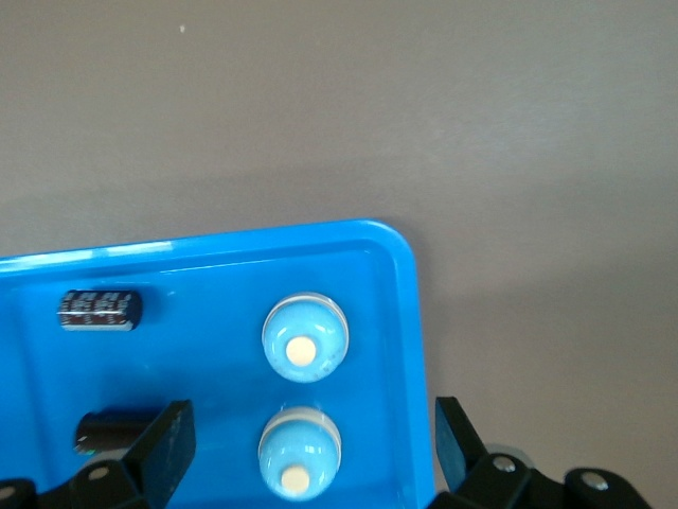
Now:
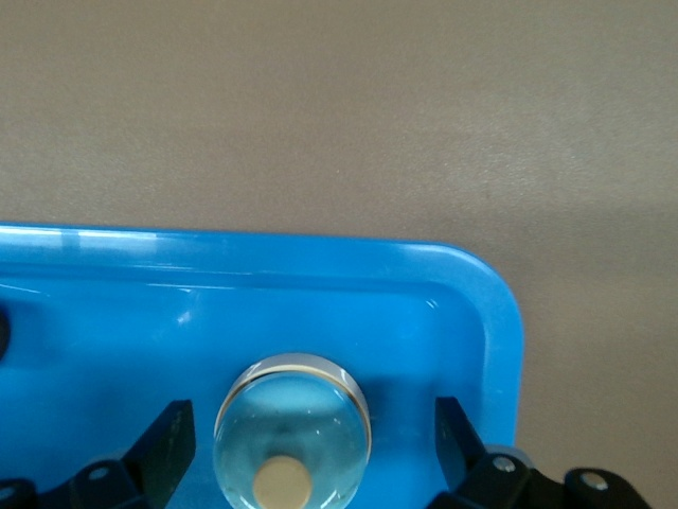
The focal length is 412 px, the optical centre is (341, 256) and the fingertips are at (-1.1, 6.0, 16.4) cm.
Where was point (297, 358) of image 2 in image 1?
[302, 294]
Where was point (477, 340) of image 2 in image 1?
[391, 269]
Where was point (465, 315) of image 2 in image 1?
[386, 256]
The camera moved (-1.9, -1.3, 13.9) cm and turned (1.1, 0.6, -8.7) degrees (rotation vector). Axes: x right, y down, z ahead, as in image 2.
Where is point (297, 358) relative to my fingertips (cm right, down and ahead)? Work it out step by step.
Match in image 1: (302, 294)
Lens distortion: small
With the camera's turn undone = (302, 294) rotated by (-1.1, -0.6, 8.7) degrees = (292, 295)
Shift in y = 295 - 358 = -63 px
Pixels from centre = 295 - 256 = 39 px
Depth = (focal length × move down - pixels from centre × move ahead) / shift = (412 × (-1.3) - 39 × 13.9) / (-63) = (-535.6 - 542.1) / (-63) = -1077.7 / (-63) = 17.1 cm
Right of the camera = (x - centre x) × depth / focal length = (297 - 341) × 17.1 / 412 = -1.8 cm
Down from the camera = (y - centre y) × depth / focal length = (358 - 256) × 17.1 / 412 = 4.2 cm
From the fingertips = (right, down, depth) - fingertips = (-1.8, 4.2, 17.1) - (-1.1, 6.0, 16.4) = (-0.7, -1.8, 0.7) cm
Between the fingers? maybe
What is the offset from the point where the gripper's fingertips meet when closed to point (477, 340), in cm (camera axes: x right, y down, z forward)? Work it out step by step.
Match in image 1: (391, 269)
Lens distortion: small
With the camera's turn undone = (391, 269) rotated by (-1.1, -0.6, 8.7) degrees = (384, 284)
Shift in x = 384 - 477 = -93 px
Pixels from centre = 384 - 341 = 43 px
Depth = (focal length × move right - pixels from centre × move ahead) / shift = (412 × (-1.9) - 43 × 13.9) / (-93) = (-782.8 - 597.7) / (-93) = -1380.5 / (-93) = 14.8 cm
Right of the camera = (x - centre x) × depth / focal length = (477 - 341) × 14.8 / 412 = 4.9 cm
Down from the camera = (y - centre y) × depth / focal length = (340 - 256) × 14.8 / 412 = 3.0 cm
From the fingertips = (right, down, depth) - fingertips = (4.9, 3.0, 14.8) - (-1.1, 6.0, 16.4) = (6.0, -3.0, -1.6) cm
Between the fingers? no
